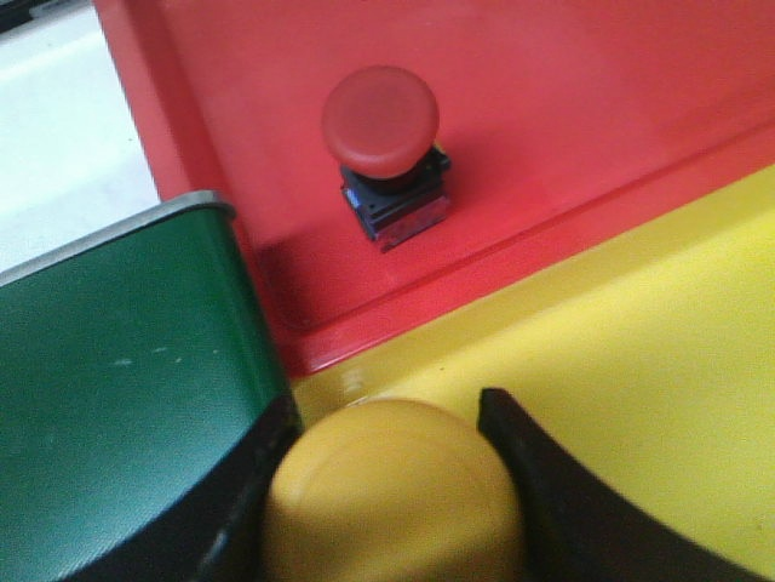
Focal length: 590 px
In the real world, how wide is the red button in cm? Leave out the unit.
Answer:
3.9
how far is the red tray @ (593, 115) from the red button @ (380, 114) in real life
Measure in cm. Leave out the unit.
Answer:
12.5
The red tray — depth in cm? Leave out the unit.
Answer:
27.5
